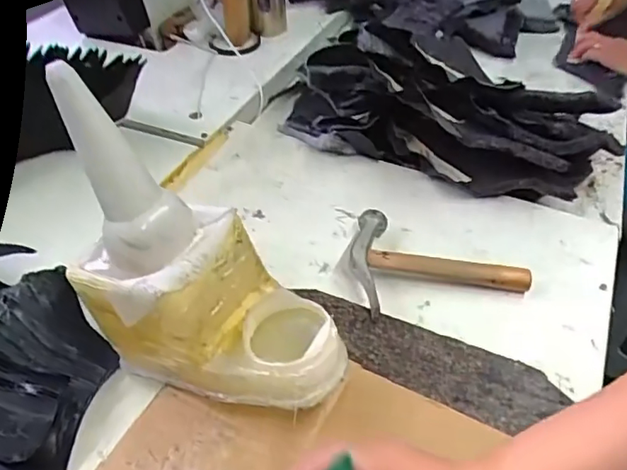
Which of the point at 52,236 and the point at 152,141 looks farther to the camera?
the point at 152,141

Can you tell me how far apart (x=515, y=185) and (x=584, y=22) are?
2.086 ft

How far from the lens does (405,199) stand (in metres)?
0.686

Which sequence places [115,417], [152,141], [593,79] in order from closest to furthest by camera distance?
[115,417] → [152,141] → [593,79]

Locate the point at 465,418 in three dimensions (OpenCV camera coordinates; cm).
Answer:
(12.2, 14.8, 44.3)

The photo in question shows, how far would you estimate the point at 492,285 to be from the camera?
22.25 inches

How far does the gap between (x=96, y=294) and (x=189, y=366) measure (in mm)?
91

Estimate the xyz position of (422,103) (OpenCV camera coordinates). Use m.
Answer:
(0.135, -0.163, 0.682)

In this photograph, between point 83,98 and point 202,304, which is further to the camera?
point 202,304

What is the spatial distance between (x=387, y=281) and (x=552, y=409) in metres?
0.198

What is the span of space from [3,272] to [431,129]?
0.507 metres

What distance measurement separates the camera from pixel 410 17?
1062 mm

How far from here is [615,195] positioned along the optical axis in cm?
74.7

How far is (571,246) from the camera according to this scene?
2.048 feet

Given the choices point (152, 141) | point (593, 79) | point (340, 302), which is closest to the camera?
point (340, 302)

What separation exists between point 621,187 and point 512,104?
0.254m

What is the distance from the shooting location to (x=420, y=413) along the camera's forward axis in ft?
1.468

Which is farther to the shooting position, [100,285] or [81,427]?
[81,427]

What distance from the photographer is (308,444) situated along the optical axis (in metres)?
0.425

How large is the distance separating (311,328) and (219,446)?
0.116 meters

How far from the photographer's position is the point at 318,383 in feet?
1.358

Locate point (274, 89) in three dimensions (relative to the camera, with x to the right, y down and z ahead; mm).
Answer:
(-67, -252, 953)

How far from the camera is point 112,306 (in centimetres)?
42.6
